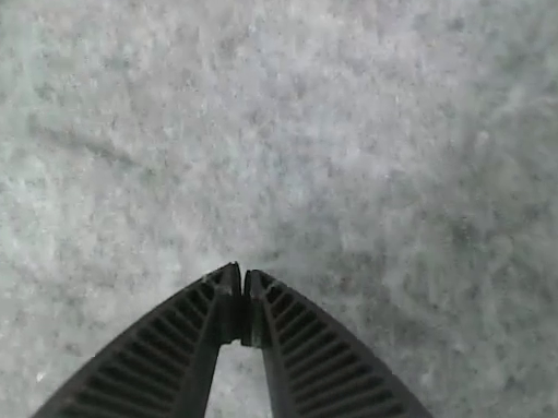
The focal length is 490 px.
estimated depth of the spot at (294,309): 114 millimetres
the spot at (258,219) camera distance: 156 millimetres
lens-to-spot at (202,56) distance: 163 millimetres
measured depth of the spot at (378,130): 155 millimetres
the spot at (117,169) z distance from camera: 162 millimetres
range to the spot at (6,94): 169 millimetres
